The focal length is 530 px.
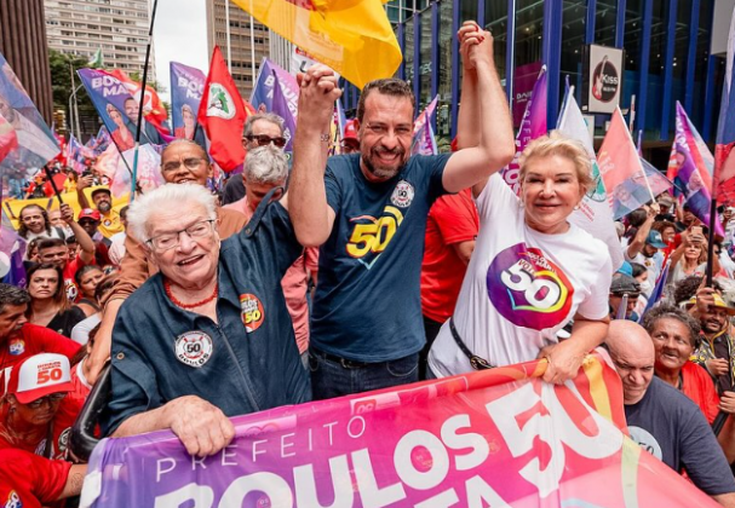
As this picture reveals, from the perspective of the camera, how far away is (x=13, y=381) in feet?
9.46

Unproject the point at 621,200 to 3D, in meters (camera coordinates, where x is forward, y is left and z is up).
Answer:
(5.42, -2.61, 0.55)

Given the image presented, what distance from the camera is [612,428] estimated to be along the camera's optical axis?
1.90m

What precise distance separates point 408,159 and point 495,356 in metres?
0.82

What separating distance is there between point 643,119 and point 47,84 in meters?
30.9

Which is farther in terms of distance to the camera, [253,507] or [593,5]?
[593,5]

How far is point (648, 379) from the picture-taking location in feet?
7.95

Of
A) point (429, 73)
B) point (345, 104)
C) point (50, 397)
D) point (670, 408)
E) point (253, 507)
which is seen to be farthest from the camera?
point (345, 104)

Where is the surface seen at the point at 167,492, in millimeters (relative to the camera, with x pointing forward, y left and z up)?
(1398, 528, -633)

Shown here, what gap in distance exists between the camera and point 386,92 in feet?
6.43

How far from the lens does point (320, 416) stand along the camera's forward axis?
1566 millimetres

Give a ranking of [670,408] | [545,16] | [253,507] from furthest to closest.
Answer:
[545,16], [670,408], [253,507]

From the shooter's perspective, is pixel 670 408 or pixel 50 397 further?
pixel 50 397

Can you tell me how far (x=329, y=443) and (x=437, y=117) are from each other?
3057cm

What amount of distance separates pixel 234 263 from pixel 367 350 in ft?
2.02

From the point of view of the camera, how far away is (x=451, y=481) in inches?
65.2

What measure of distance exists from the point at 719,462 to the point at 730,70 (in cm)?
245

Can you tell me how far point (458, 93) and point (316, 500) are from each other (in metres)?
26.8

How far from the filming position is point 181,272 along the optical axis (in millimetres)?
1616

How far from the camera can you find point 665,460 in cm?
230

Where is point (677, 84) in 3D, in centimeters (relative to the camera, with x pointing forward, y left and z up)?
(2506, -1469, 806)

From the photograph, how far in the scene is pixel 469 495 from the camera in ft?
5.42

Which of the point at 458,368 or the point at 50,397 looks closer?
the point at 458,368
